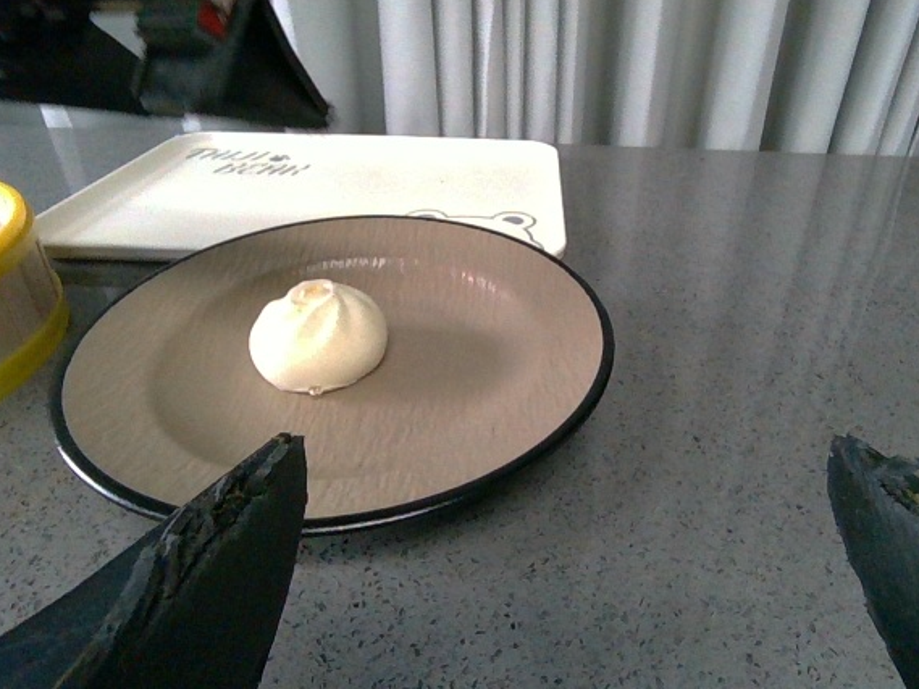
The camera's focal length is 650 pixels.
**If the robot shifts sideways to the camera's left, does it go away from or toward the off-white pleated bun?**
toward

**In a 1x2 grid whose cells are indexed by decreasing x, which cell contains the off-white pleated bun, column 0 or column 1?**
column 1

